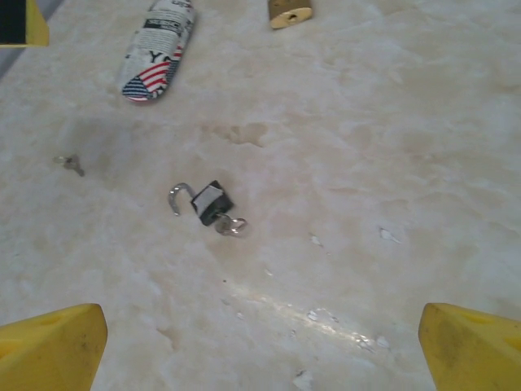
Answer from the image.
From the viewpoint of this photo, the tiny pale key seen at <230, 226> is 0.275 m away.
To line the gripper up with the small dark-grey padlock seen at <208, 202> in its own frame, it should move 0.045 m left and 0.052 m down.
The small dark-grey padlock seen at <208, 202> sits 0.194 m from the gripper's fingertips.
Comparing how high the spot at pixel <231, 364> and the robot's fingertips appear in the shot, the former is lower.
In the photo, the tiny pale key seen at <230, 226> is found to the left of the gripper.
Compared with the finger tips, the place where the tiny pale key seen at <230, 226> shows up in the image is higher.
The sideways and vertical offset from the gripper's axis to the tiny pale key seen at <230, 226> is 0.025 m left and 0.068 m down.
